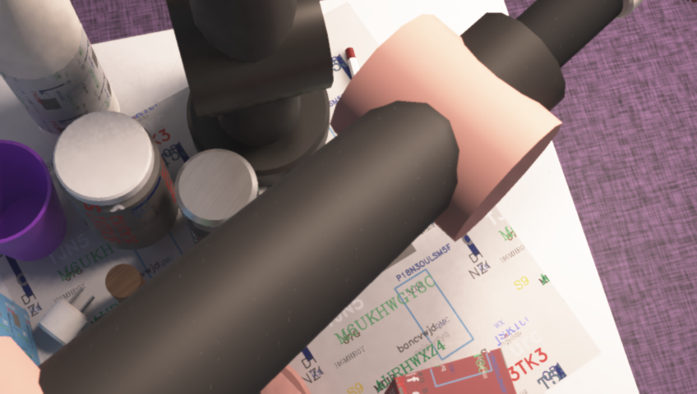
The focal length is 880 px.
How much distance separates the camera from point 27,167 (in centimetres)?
75.5

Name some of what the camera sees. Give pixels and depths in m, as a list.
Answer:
- can (214,190): 0.693 m
- charger (64,319): 0.749 m
- jar (116,179): 0.681 m

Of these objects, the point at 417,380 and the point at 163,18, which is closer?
the point at 417,380

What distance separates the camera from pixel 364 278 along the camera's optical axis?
454mm

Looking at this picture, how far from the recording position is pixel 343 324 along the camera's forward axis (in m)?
0.785

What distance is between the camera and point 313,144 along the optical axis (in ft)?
2.639

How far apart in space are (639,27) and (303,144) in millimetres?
1101

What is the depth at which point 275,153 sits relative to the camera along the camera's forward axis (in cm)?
79.9

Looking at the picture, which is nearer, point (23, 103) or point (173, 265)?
point (173, 265)

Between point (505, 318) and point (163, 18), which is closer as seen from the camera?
point (505, 318)

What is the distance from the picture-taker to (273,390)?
629mm

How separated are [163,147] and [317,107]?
6.00 inches

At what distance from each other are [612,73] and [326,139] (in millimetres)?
978

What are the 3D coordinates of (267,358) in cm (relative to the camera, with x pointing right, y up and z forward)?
(-3.7, -7.4, 40.2)

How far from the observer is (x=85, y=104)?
0.759 m

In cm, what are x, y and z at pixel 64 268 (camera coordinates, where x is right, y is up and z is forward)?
(-25.6, -6.4, 79.2)

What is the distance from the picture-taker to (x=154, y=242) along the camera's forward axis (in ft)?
2.609

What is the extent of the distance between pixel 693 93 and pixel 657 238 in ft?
0.989
